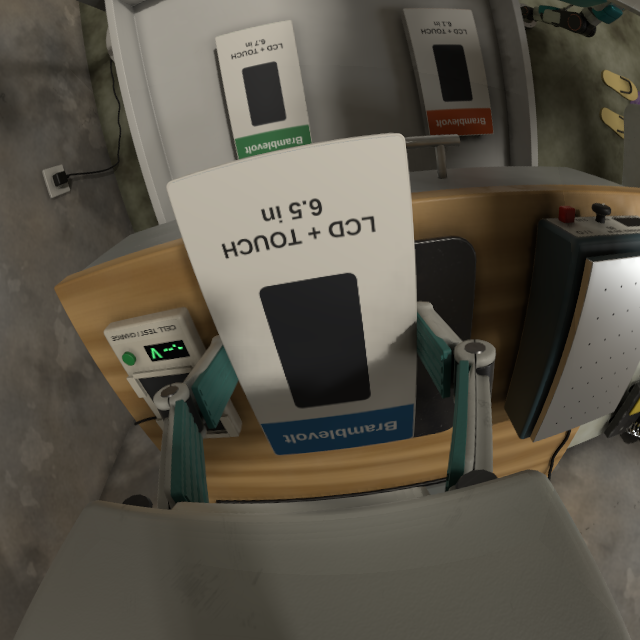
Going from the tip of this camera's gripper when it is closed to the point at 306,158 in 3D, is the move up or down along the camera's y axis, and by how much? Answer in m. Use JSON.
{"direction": "up", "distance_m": 0.077}

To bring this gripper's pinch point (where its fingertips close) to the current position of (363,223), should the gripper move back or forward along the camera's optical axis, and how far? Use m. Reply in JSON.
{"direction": "back", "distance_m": 0.042}

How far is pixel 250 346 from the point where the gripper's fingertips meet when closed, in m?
0.04

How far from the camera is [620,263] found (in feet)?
0.52

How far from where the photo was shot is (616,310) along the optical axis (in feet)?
0.59

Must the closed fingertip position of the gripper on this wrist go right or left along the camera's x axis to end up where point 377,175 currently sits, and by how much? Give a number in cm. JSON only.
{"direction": "right", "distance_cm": 2.2}

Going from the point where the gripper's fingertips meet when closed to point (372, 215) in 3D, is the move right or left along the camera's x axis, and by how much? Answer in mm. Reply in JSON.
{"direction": "right", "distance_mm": 21}

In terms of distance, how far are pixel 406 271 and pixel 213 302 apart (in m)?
0.09

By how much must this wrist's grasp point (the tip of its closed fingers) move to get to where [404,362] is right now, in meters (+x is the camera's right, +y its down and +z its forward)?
(0.045, 0.008, 0.000)

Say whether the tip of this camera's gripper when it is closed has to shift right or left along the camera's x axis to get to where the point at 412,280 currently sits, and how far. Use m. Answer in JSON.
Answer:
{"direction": "right", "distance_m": 0.041}

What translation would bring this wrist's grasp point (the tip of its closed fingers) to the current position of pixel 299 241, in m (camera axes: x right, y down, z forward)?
(-0.010, -0.048, -0.038)

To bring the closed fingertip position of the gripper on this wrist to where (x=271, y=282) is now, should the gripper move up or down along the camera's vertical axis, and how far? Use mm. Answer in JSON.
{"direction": "up", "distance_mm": 32}

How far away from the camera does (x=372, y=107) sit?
0.37 m

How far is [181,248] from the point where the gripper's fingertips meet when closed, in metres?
0.14

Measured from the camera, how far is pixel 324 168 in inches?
4.62

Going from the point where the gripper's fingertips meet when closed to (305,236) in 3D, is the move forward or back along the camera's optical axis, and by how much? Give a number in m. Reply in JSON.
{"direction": "back", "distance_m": 0.039}

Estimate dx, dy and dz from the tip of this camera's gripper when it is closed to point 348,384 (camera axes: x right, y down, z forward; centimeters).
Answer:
(1.5, 2.2, 0.8)

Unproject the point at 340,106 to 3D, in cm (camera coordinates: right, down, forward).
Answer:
(2.7, -28.6, 36.9)

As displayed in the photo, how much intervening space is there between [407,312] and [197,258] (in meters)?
0.10

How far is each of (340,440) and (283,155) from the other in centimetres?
17.6
